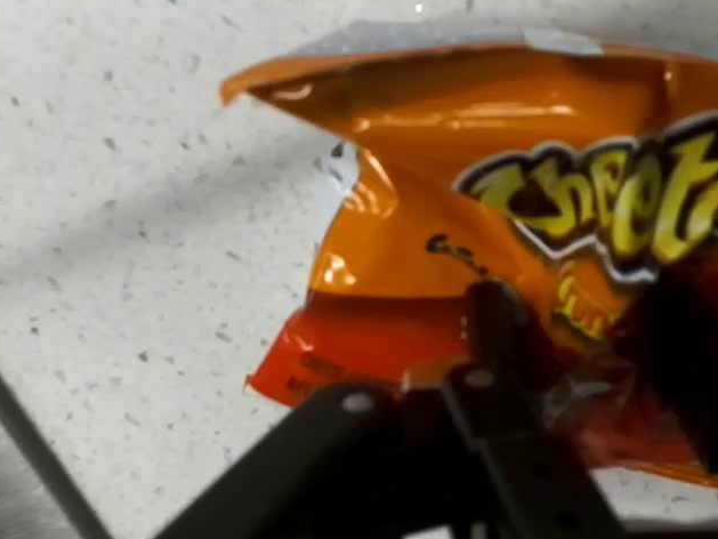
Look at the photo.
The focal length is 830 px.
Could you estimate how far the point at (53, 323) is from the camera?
Roughly 21.2 cm
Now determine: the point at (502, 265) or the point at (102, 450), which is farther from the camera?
The point at (102, 450)
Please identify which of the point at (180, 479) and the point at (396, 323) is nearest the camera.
The point at (396, 323)
